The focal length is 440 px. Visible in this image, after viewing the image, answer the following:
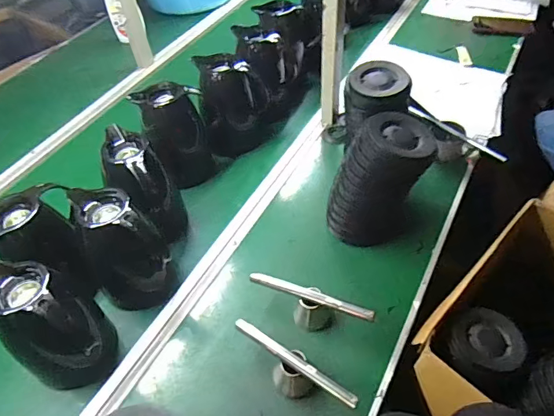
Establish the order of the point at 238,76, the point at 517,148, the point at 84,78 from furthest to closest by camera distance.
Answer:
the point at 517,148 → the point at 84,78 → the point at 238,76

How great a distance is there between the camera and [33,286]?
23.40 inches

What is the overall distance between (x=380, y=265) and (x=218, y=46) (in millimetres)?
573

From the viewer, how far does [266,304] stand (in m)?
0.74

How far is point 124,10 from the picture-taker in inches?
44.21

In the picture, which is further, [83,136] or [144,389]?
[83,136]

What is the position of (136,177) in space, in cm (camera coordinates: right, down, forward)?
(-22.3, -4.8, 69.6)

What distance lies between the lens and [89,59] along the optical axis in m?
1.24

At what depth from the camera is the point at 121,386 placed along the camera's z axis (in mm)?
660

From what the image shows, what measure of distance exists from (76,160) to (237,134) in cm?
42.6

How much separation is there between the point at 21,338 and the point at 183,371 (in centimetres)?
23.4

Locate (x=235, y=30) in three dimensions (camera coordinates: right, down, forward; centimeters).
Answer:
(-9.3, -39.6, 97.9)

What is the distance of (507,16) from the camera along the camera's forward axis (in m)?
1.30

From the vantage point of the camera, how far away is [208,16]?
4.809ft

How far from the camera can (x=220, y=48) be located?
94.3cm

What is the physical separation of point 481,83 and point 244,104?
24.07 inches

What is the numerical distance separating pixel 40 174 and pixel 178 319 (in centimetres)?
55.4

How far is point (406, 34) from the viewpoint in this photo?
50.77 inches

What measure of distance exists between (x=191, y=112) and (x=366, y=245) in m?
0.43

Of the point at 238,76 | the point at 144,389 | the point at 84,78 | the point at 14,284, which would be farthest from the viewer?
the point at 84,78

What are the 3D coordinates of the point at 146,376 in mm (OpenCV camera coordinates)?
(-200, 260, 673)

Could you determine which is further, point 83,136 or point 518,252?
point 83,136
